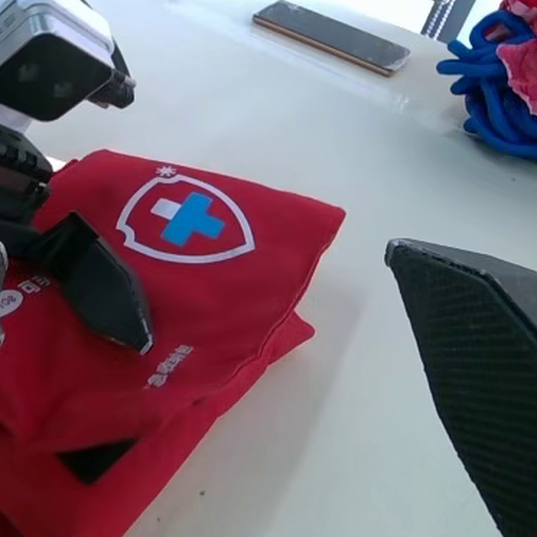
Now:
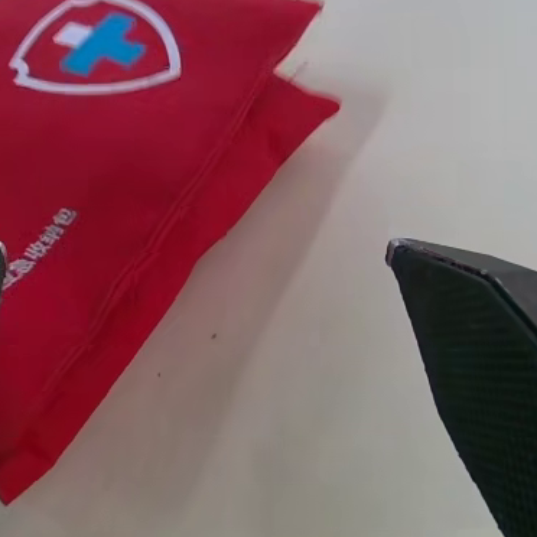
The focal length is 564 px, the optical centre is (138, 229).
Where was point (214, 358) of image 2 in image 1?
[213, 510]
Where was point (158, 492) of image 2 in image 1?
out of view
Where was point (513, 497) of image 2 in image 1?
on the gripper
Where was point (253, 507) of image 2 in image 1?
out of view
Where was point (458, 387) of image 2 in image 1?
on the gripper
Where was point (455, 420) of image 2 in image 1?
on the gripper
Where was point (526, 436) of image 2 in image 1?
on the gripper
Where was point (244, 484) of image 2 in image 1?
out of view
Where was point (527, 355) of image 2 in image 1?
on the gripper
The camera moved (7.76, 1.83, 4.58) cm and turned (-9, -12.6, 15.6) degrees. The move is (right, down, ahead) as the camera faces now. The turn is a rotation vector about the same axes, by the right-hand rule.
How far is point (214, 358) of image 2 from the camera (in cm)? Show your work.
In image 1: (213, 510)
Lens distortion: small
With the camera's turn undone = (213, 510) rotated by (9, 12.6, -15.6) degrees = (399, 375)
Disparity in x = 399 − 214 = 185 px
Pixels from centre = 399 − 138 = 261 px
Depth = (focal length × move right − pixels from centre × move ahead) ÷ disparity = (564 × 7.76 − 261 × 4.58) ÷ 185 = (4376.64 − 1195.38) ÷ 185 = 3181.26 ÷ 185 = 17.2 cm
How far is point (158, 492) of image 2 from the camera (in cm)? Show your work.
In image 1: out of view, so can't triangulate
Depth ≈ 15.0 cm
